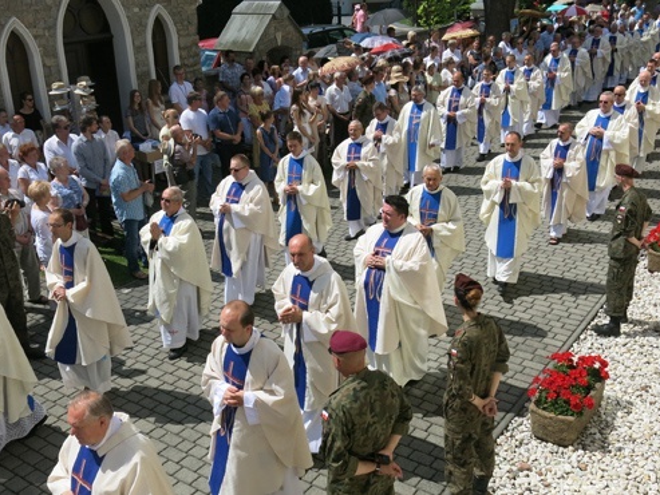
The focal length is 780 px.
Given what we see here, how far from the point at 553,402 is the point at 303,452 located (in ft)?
8.52

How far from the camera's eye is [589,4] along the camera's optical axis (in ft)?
118

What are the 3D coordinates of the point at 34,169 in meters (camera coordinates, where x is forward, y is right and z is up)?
(10.26, -3.92, 1.04)

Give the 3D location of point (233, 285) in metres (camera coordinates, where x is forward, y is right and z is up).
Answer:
(9.74, -1.21, -0.48)

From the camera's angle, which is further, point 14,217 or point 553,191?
point 553,191

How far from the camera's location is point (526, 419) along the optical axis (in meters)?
7.39

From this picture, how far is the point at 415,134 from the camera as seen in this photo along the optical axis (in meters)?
14.3

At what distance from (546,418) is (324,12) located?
2798 centimetres

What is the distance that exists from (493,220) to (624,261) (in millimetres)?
2067

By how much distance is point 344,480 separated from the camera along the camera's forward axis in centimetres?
497

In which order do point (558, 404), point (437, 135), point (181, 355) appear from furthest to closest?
1. point (437, 135)
2. point (181, 355)
3. point (558, 404)

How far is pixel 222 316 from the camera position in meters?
5.34

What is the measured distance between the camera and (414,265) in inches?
290

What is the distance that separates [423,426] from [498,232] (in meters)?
3.71

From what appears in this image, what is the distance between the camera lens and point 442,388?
7946 mm

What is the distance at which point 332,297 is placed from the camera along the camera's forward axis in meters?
6.59

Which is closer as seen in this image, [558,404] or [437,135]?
[558,404]

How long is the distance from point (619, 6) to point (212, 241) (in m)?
31.9

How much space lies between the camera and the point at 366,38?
22199 millimetres

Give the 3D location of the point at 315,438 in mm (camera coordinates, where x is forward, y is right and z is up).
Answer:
(6952, -132, -1707)

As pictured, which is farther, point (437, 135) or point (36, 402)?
point (437, 135)

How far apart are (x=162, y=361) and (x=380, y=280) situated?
277cm

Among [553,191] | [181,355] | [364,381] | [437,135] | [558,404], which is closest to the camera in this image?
[364,381]
